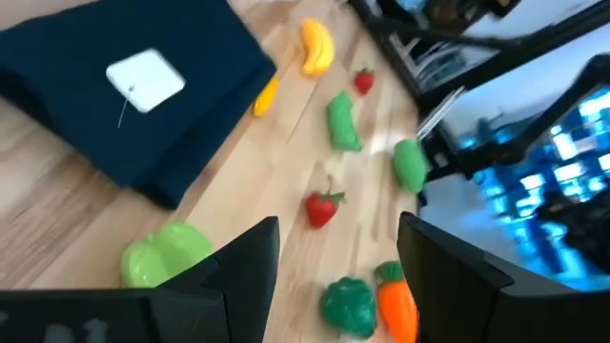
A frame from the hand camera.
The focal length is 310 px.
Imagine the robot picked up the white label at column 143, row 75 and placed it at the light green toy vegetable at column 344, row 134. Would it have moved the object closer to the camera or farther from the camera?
farther

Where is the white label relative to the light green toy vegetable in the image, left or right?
left

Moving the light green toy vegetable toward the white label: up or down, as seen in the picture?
up

